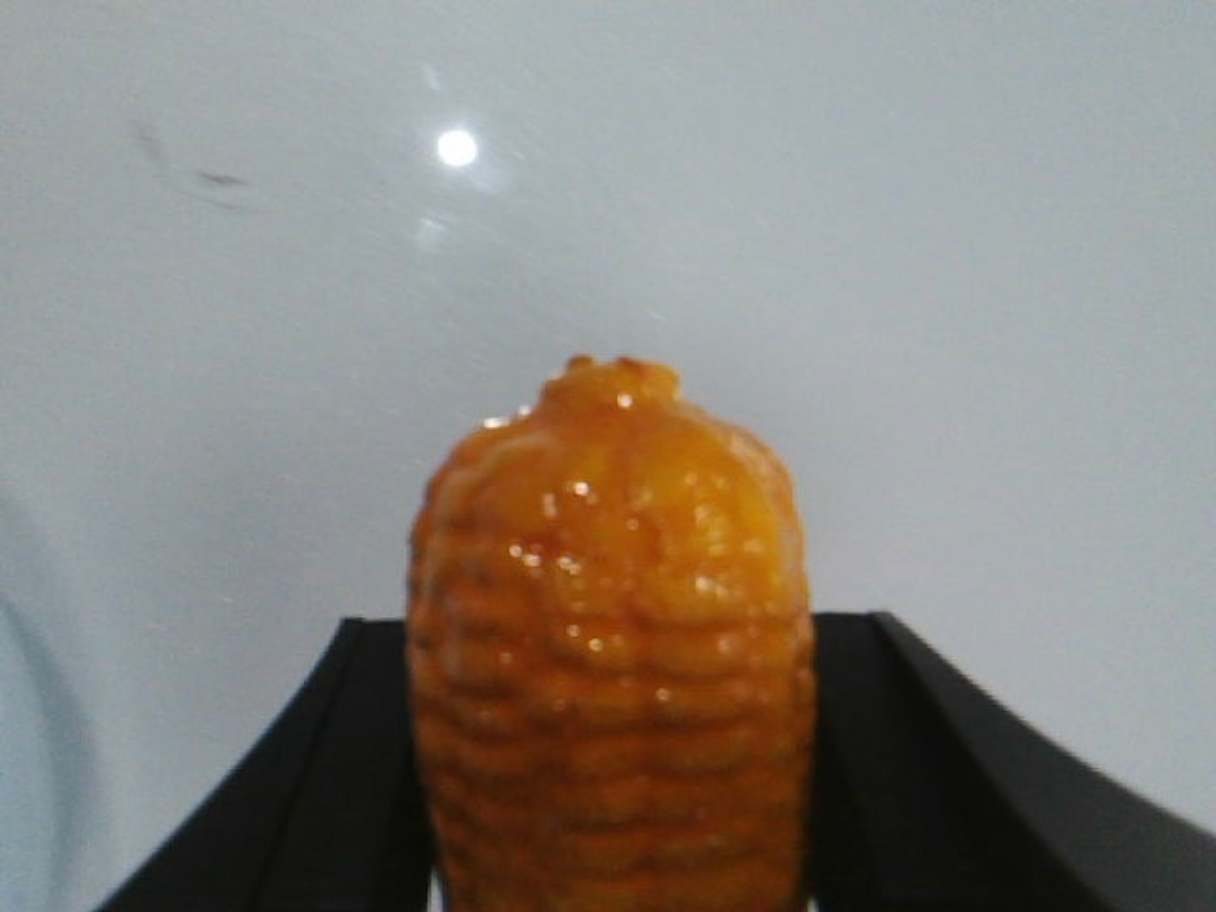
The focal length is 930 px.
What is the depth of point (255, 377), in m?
0.23
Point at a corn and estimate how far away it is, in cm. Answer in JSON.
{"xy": [610, 641], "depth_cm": 8.3}
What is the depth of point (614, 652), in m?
0.08
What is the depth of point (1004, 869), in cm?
7.6
